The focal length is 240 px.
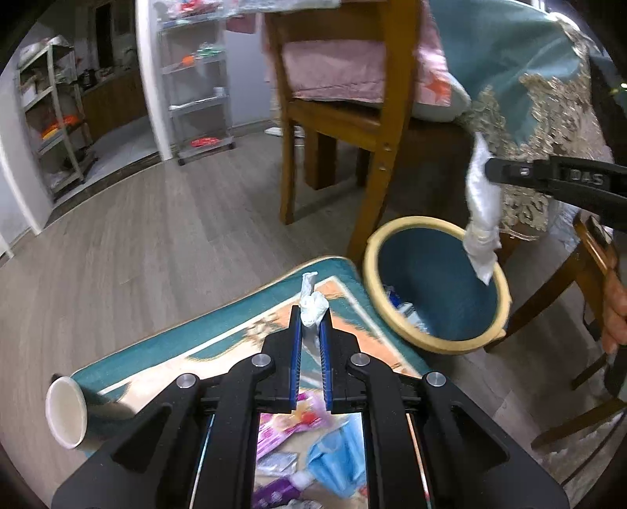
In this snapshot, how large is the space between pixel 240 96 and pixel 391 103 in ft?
4.329

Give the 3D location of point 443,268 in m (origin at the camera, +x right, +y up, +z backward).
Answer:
(0.277, -0.026, -0.453)

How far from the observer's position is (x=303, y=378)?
0.859ft

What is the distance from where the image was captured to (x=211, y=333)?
11.49 inches

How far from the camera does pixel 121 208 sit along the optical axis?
34.76 inches

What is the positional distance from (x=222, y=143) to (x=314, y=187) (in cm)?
68.5

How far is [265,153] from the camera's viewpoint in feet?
3.830

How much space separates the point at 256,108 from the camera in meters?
1.338

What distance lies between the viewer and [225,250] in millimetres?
711

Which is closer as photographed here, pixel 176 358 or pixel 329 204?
pixel 176 358

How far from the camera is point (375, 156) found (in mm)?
388

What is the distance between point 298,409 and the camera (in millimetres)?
222

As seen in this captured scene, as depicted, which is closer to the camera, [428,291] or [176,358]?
[176,358]

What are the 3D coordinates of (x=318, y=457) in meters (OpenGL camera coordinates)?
(0.006, -0.187, -0.165)

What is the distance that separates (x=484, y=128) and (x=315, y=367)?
1.703 ft

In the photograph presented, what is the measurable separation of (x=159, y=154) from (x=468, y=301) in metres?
1.771

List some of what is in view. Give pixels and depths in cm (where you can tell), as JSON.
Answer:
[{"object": "blue mask", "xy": [337, 461], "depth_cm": 16.0}, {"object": "patterned mat", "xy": [219, 333], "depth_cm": 29.3}, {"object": "wooden chair", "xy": [352, 98], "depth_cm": 35.8}, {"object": "lace-edged tablecloth", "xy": [548, 117]}, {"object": "small crumpled white tissue", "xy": [310, 301], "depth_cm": 11.7}, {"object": "white paper cup", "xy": [67, 415]}]

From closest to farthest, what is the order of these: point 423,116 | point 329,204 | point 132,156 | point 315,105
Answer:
point 423,116 < point 315,105 < point 329,204 < point 132,156
